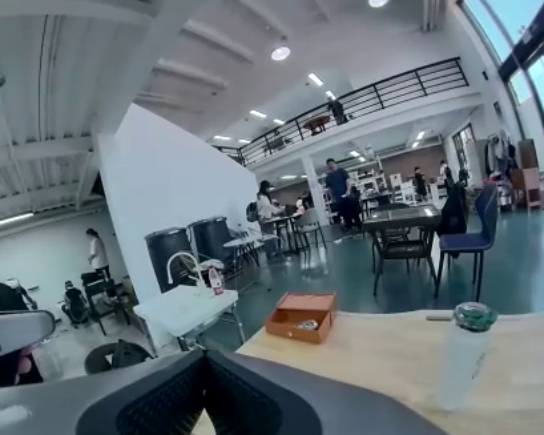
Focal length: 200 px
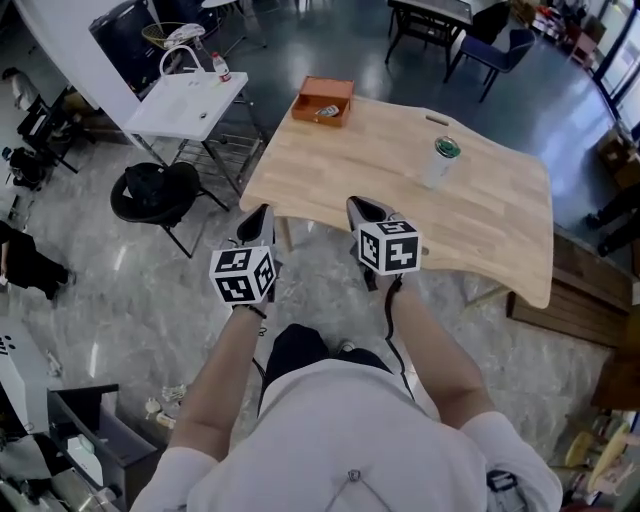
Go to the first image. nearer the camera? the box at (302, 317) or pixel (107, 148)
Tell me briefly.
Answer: Pretty sure it's the box at (302, 317).
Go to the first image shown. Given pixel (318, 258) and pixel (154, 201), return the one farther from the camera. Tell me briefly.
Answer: The more distant is pixel (318, 258).
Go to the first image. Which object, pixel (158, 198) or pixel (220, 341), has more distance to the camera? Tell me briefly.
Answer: Pixel (158, 198), it's more distant.
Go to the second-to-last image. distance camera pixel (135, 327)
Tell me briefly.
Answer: Around 2.22 meters.
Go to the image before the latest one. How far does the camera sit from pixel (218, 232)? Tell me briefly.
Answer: Approximately 3.07 meters.
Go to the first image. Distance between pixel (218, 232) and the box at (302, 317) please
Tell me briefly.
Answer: 2.47 meters or so.
